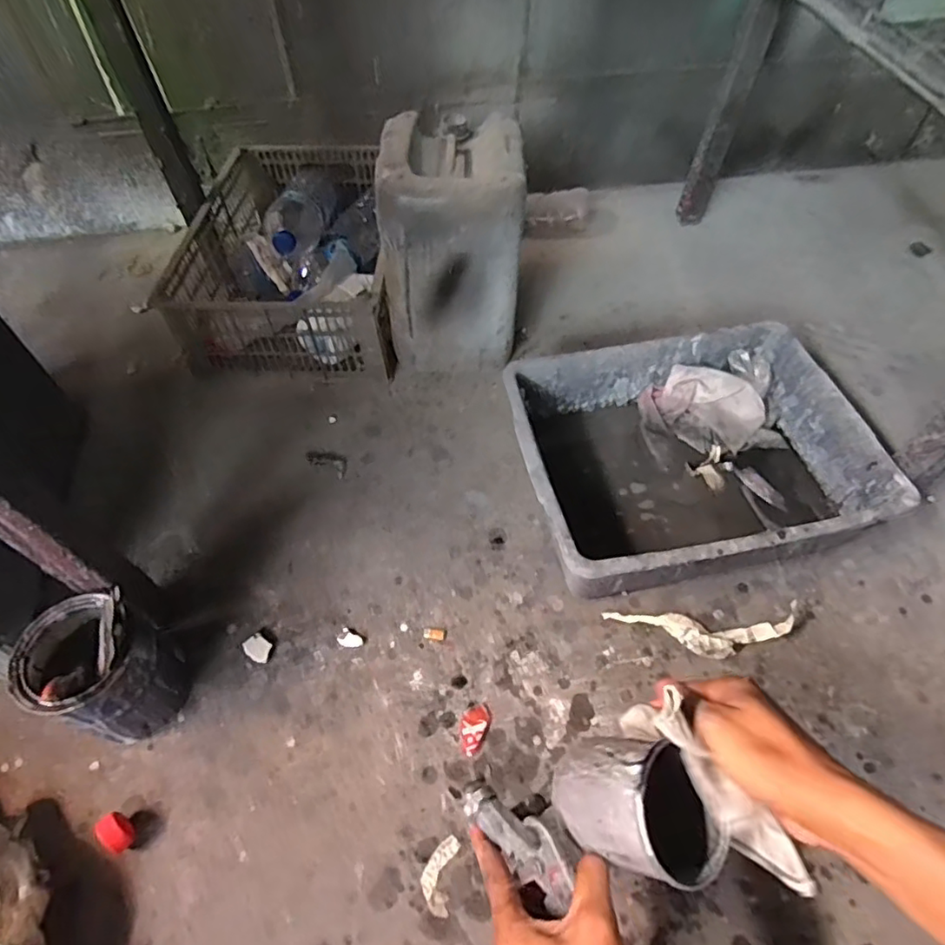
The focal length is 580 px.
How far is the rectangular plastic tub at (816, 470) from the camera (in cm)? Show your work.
Edges: (533, 491), (864, 418)
Actual size ≈ 42.1 cm
Size in the image = √((864 - 533)² + (491 - 418)²) = 339 px
Depth = focal length × actual size / size in the image = 580 × 42.1 / 339 = 72.0 cm
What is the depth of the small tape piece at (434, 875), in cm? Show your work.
Edges: (451, 834), (436, 917)
Actual size ≈ 7.7 cm
Size in the image = √((451 - 436)² + (917 - 834)²) = 84 px
Depth = focal length × actual size / size in the image = 580 × 7.7 / 84 = 53.2 cm
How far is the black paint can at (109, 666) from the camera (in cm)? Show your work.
Edges: (6, 672), (189, 672)
Actual size ≈ 18.2 cm
Size in the image = 189 - 6 = 183 px
Depth = focal length × actual size / size in the image = 580 × 18.2 / 183 = 57.7 cm
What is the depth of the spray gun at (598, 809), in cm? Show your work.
Edges: (465, 795), (729, 843)
Actual size ≈ 17.6 cm
Size in the image = √((729 - 465)² + (843 - 795)²) = 268 px
Depth = focal length × actual size / size in the image = 580 × 17.6 / 268 = 38.1 cm
